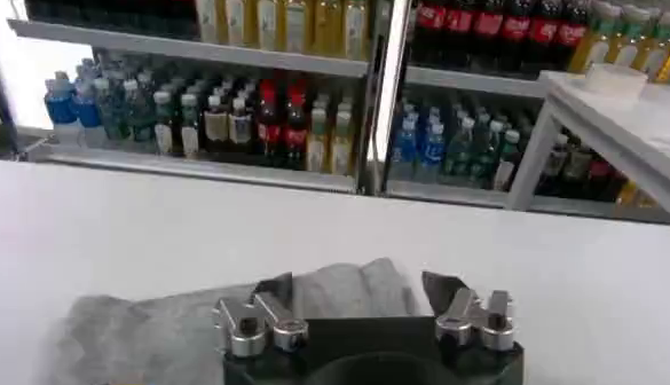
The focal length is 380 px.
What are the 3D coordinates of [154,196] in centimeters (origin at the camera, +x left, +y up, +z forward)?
(13.8, -0.3, 29.4)

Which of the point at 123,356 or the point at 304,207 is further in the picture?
the point at 304,207

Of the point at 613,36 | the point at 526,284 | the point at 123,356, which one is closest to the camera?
the point at 123,356

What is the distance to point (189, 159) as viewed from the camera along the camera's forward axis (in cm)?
112.4

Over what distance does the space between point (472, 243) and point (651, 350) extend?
0.12 m

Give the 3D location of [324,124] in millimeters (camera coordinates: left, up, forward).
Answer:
(28, 189, 1065)

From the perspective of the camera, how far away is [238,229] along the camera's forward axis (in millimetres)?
270

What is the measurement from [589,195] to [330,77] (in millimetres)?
891

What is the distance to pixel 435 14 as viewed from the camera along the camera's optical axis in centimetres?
92.0

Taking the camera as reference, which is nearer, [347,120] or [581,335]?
[581,335]

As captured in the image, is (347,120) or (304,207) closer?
(304,207)

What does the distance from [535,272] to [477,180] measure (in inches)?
36.28

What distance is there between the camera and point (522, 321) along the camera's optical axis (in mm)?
221

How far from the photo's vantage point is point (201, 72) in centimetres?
124.5

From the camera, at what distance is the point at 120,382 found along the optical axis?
17.2cm

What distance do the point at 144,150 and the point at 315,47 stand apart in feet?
1.92

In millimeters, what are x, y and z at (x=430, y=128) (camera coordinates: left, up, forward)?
(-270, 179, 1069)

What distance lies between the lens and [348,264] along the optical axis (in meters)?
0.25

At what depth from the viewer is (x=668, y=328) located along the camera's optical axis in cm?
22.6

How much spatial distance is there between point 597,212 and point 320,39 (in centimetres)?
97.1

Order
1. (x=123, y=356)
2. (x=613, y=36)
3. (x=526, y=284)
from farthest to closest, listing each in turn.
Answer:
(x=613, y=36), (x=526, y=284), (x=123, y=356)

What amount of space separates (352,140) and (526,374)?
3.096 feet

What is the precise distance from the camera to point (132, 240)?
0.25 meters
